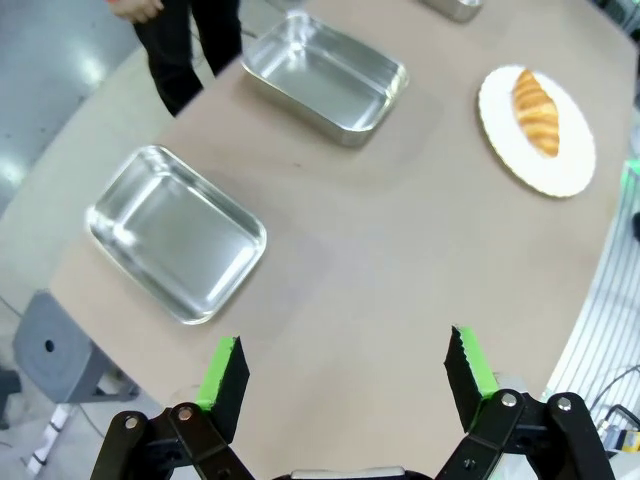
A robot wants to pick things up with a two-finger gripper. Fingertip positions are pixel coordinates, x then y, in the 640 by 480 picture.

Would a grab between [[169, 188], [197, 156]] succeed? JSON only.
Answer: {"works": true}

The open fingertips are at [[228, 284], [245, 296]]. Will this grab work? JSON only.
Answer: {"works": true}

